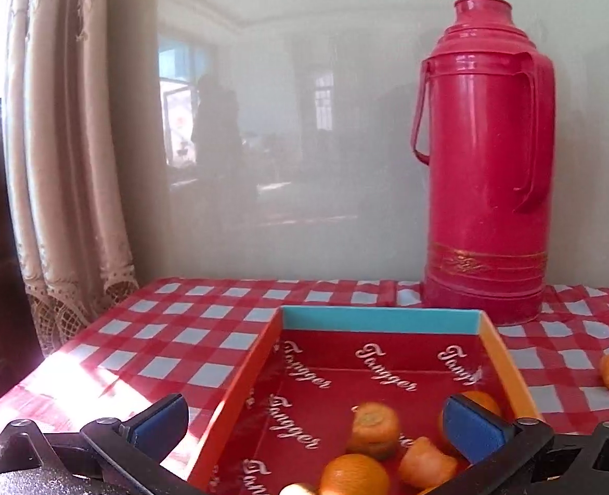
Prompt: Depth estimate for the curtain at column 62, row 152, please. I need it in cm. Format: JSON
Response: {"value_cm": 50.2}

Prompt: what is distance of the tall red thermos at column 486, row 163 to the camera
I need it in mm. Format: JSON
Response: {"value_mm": 341}

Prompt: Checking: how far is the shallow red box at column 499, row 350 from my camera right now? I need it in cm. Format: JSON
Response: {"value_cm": 22.8}

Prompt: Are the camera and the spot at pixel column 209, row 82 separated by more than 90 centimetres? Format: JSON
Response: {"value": false}

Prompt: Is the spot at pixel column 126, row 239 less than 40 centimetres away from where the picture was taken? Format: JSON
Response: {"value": false}

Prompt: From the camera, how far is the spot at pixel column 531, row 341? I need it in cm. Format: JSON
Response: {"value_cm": 32.8}

